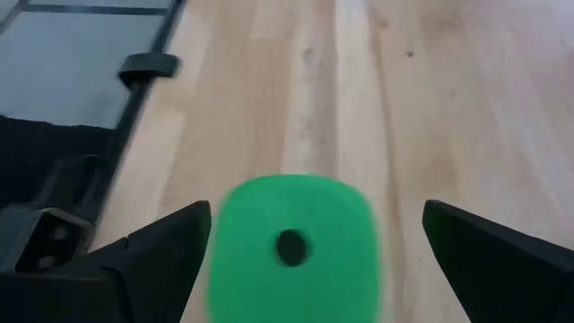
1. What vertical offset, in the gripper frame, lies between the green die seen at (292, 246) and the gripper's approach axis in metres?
down by 0.016 metres
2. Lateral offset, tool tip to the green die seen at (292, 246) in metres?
left by 0.009 metres
